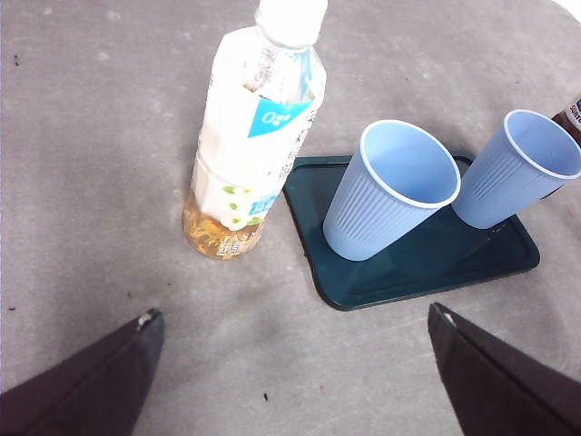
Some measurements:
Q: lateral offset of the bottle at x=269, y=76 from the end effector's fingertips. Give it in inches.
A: For the bottle at x=269, y=76: 0.6 in to the left.
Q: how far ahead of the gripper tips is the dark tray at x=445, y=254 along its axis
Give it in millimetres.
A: 266 mm from the fingertips.
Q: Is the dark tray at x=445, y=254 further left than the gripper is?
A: no
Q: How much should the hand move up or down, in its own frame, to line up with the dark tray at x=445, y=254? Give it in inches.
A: The TCP, moving up or down in the gripper's frame to center on the dark tray at x=445, y=254, needs to go 4.2 in down.
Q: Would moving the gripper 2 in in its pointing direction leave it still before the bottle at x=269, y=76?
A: yes
